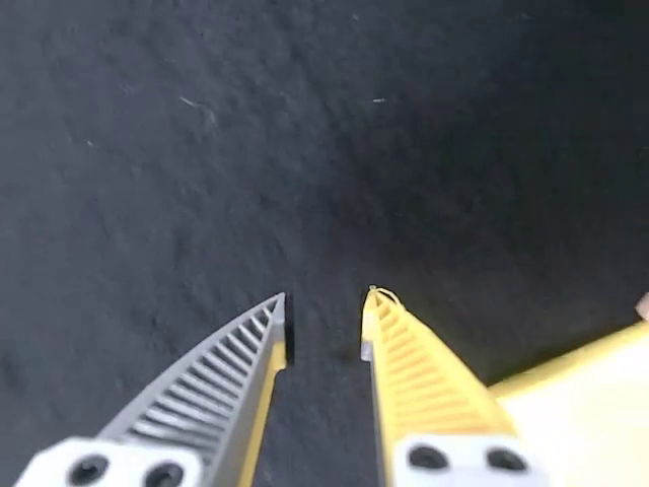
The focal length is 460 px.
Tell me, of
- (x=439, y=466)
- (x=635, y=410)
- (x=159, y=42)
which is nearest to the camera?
(x=439, y=466)

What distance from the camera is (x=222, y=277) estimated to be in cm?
14.9

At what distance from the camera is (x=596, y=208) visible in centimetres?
11.0

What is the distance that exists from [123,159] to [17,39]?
5.9cm

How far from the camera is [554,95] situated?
10.9 cm

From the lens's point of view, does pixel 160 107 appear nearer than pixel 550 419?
No

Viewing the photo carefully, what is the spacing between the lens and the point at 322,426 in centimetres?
14.6

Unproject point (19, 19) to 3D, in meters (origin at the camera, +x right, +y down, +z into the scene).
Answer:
(-0.101, -0.075, 0.158)

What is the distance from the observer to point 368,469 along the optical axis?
143 millimetres

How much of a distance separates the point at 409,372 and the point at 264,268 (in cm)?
6.0

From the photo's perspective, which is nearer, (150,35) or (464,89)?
(464,89)

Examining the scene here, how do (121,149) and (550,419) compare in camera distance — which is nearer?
(550,419)

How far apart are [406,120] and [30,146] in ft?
0.435

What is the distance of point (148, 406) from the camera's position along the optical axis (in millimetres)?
87

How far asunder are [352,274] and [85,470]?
0.082 m

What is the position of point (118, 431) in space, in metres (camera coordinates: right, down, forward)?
(-0.034, 0.034, 0.081)

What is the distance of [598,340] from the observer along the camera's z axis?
0.377ft

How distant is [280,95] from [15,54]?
0.335ft

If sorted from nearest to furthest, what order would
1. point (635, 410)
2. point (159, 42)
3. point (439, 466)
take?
point (439, 466), point (635, 410), point (159, 42)

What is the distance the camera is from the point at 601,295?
0.113m

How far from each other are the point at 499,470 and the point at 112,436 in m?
0.064

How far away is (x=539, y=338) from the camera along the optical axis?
0.119 meters

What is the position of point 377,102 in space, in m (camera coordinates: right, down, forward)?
(0.017, -0.036, 0.122)
